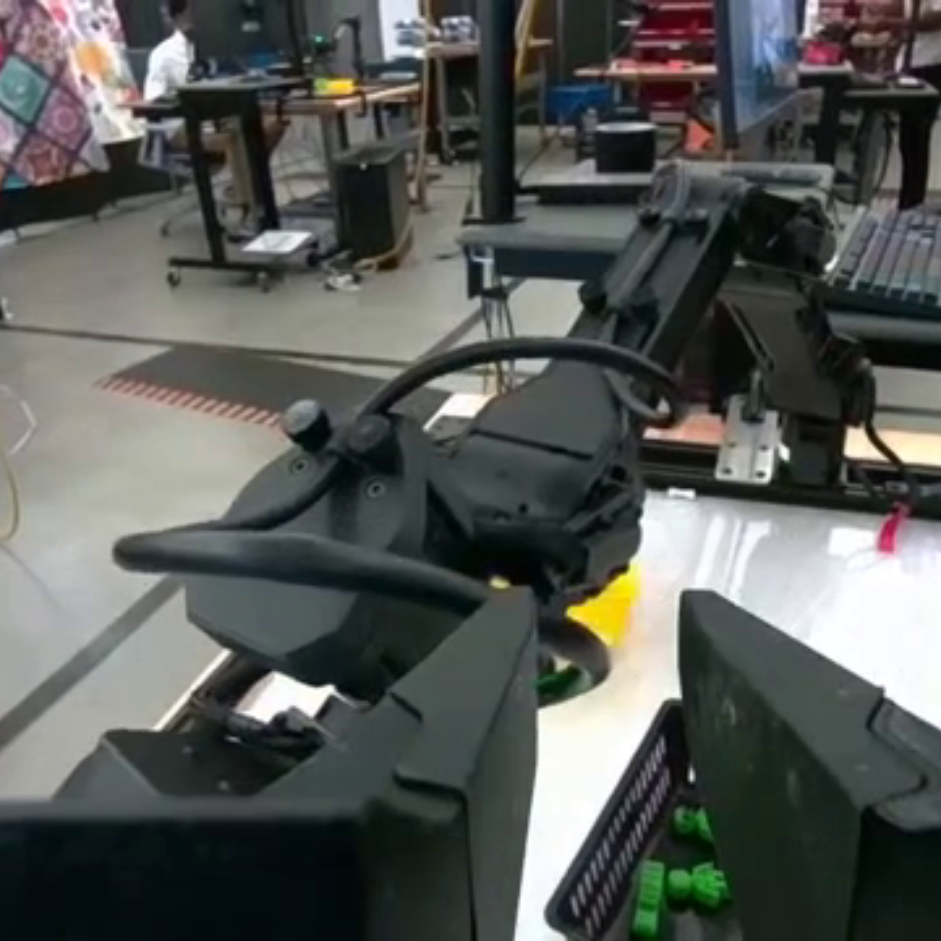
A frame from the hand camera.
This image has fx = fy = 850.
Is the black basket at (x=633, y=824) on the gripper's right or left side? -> right
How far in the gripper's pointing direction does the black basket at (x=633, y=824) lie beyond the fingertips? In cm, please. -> 25.5
